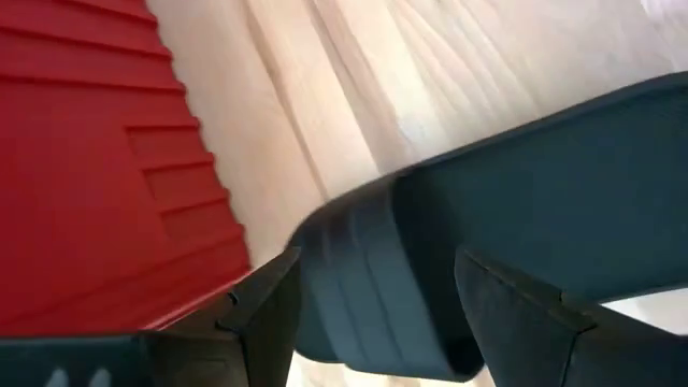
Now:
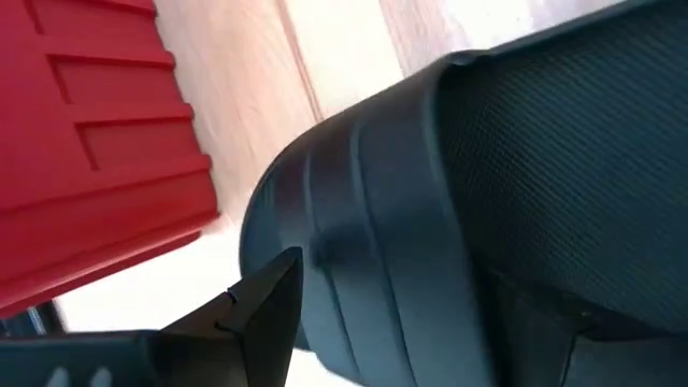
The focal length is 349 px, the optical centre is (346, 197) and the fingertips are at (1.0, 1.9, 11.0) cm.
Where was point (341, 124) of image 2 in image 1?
[340, 208]
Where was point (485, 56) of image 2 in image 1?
[419, 167]
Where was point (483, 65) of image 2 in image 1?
[419, 171]
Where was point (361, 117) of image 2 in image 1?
[353, 205]
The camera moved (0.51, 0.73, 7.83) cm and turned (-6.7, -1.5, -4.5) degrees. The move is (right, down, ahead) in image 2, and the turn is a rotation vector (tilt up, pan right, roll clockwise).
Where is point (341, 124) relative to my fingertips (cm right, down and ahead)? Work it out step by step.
Match in image 1: (340, 208)
Lens distortion: small
Corrected for the turn = (340, 208) rotated by (6.7, 1.5, 4.5) degrees = (350, 167)
Parallax in y = 167 − 124 = 43 px
Pixels from centre = 167 − 197 = -30 px
Depth = (focal length × move down − pixels from centre × move ahead) ÷ parallax = (349 × 0.73 − (-30) × 7.83) ÷ 43 = (254.77 − (-234.9)) ÷ 43 = 489.67 ÷ 43 = 11.4 cm
Right of the camera = (x − centre x) × depth ÷ focal length = (341 − 346) × 11.4 ÷ 349 = -0.2 cm
Down from the camera = (y − centre y) × depth ÷ focal length = (124 − 197) × 11.4 ÷ 349 = -2.4 cm
From the fingertips = (right, down, depth) − fingertips = (-0.2, -2.4, 11.4) − (1.0, 1.9, 11.0) = (-1.2, -4.3, 0.4) cm
Would the fingertips close on that exact spot? no
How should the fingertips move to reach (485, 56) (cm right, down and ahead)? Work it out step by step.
Match in image 1: (419, 167)
Lens distortion: small
Corrected for the turn = (419, 167) rotated by (6.7, 1.5, 4.5) degrees = (434, 131)
Parallax in y = 131 − 56 = 75 px
Pixels from centre = 131 − 197 = -66 px
Depth = (focal length × move down − pixels from centre × move ahead) ÷ parallax = (349 × 0.73 − (-66) × 7.83) ÷ 75 = (254.77 − (-516.78)) ÷ 75 = 771.55 ÷ 75 = 10.3 cm
Right of the camera = (x − centre x) × depth ÷ focal length = (485 − 346) × 10.3 ÷ 349 = 4.1 cm
Down from the camera = (y − centre y) × depth ÷ focal length = (56 − 197) × 10.3 ÷ 349 = -4.2 cm
From the fingertips = (right, down, depth) − fingertips = (4.1, -4.2, 10.3) − (1.0, 1.9, 11.0) = (3.1, -6.1, -0.7) cm
Would the fingertips close on that exact spot? no
